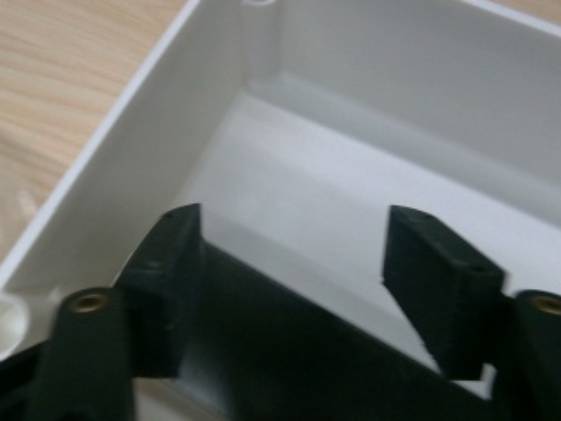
The z-distance from the camera to the spot at (475, 242) is 20.5 cm.
The z-distance from the camera to the spot at (167, 176) is 18.0 cm.
The z-distance from the camera to the spot at (332, 260) is 19.7 cm.
The z-distance from the camera to the spot at (139, 64) is 22.7 cm.
The z-distance from the camera to the spot at (340, 190) is 20.9 cm.
